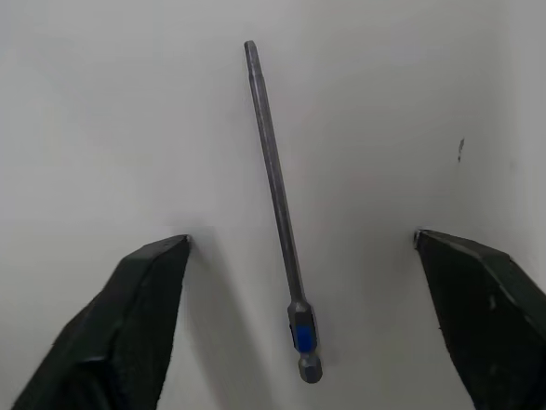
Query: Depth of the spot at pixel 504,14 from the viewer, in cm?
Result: Maybe 9.6 centimetres.
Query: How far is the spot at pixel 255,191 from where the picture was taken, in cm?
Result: It's 10.3 centimetres away.
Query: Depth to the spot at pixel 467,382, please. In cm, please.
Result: The depth is 7.7 centimetres.
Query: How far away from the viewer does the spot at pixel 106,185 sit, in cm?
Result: Approximately 10.3 centimetres.
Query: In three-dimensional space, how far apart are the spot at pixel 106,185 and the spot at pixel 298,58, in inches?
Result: Roughly 2.5 inches in a straight line.
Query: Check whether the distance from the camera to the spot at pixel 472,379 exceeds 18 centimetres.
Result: no
